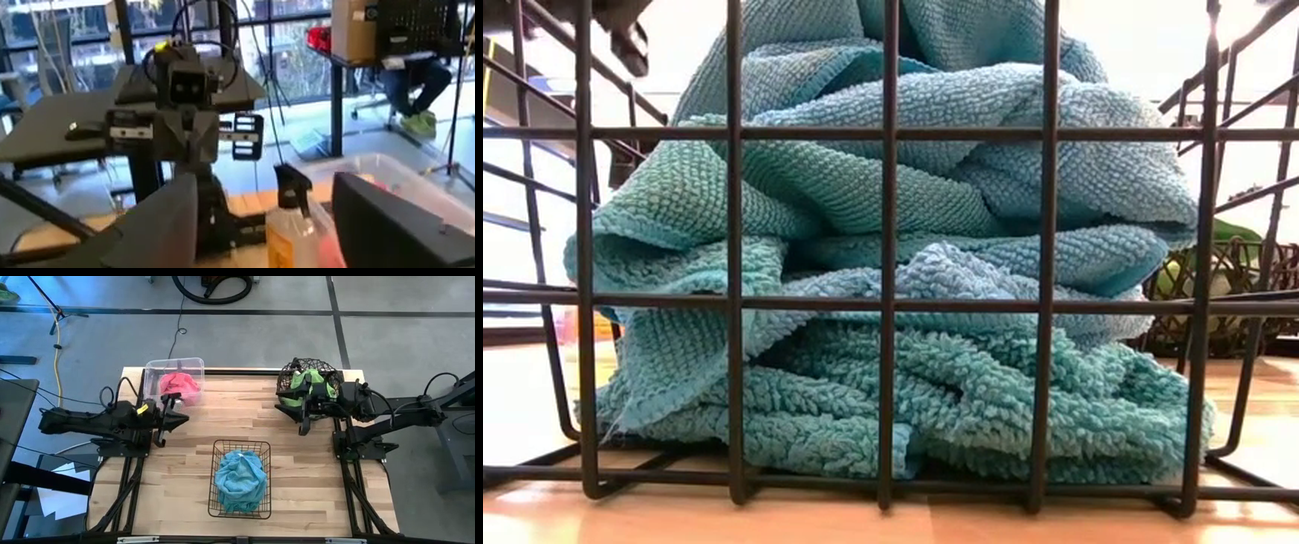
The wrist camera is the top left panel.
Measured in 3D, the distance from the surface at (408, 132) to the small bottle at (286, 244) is 2.98 m.
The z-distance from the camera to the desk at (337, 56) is 2.48 m.
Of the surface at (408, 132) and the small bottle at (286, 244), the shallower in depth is the small bottle at (286, 244).
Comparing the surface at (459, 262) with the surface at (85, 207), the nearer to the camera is the surface at (459, 262).
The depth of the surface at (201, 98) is 0.49 m.
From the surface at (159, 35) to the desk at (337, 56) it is 1.77 m.
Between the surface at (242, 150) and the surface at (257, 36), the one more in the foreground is the surface at (242, 150).
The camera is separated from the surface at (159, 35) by 3.59 m.
